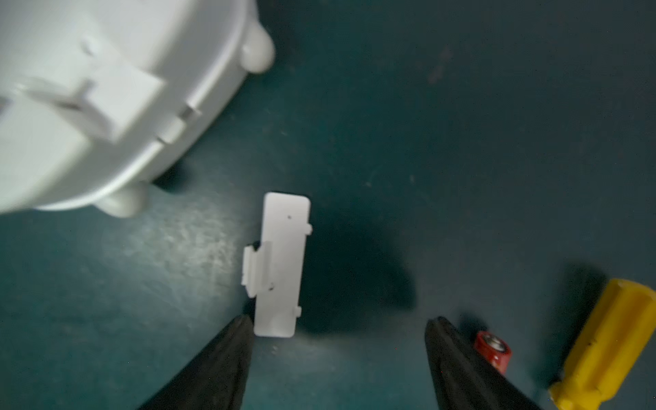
Question: Say how far the tool tip is from the battery. Answer in cm.
Answer: about 7.4 cm

